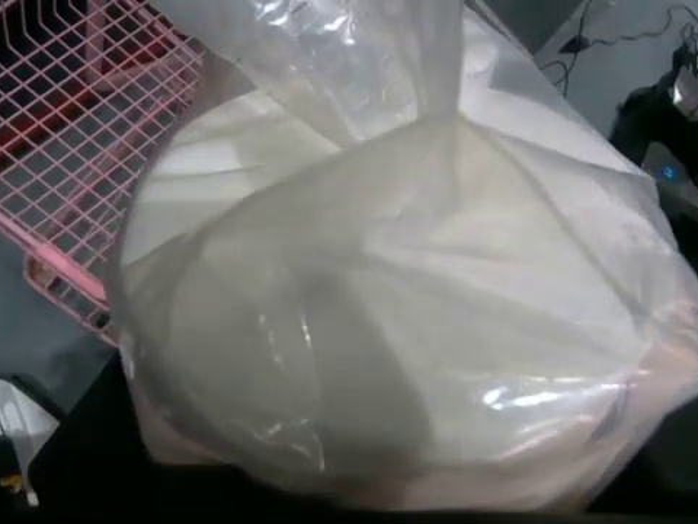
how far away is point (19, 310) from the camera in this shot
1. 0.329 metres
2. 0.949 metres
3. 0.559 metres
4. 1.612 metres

2

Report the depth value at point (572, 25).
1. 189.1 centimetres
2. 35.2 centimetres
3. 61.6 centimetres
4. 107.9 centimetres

1

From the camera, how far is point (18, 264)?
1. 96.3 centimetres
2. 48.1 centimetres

1

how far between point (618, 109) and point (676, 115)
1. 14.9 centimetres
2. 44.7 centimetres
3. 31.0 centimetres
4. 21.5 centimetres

4

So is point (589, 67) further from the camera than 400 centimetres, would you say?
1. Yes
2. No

2

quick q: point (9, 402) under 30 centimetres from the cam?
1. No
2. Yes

1

